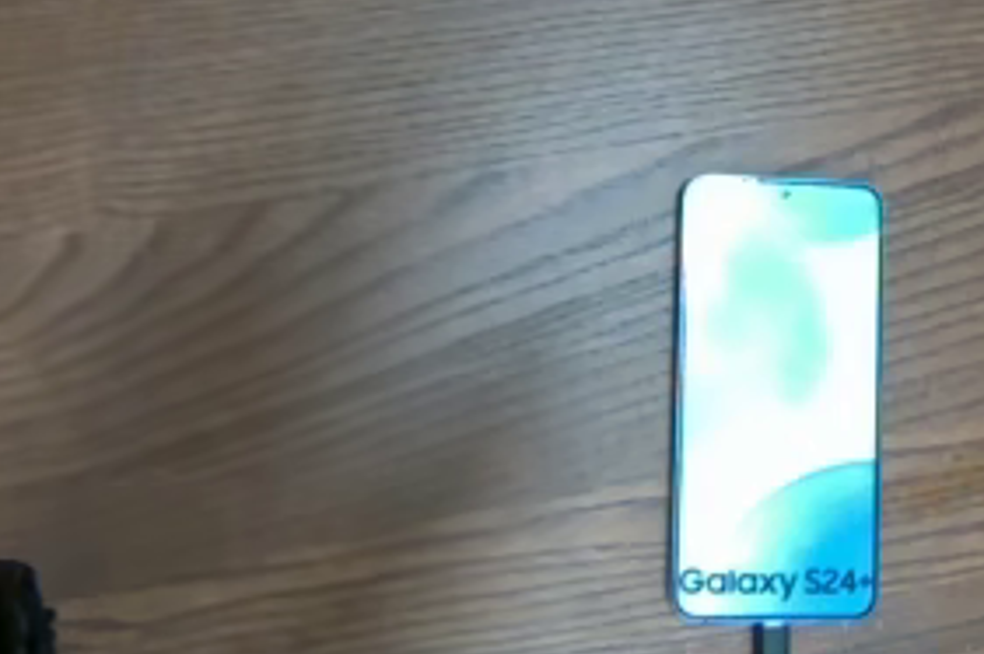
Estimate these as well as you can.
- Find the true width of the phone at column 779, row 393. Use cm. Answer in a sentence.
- The breadth of the phone at column 779, row 393 is about 7.4 centimetres.
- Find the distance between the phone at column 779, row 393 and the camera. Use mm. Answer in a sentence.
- From the viewpoint of this photo, the phone at column 779, row 393 is 412 millimetres away.
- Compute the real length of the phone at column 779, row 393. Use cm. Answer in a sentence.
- In real life, the phone at column 779, row 393 is about 15.7 centimetres long.
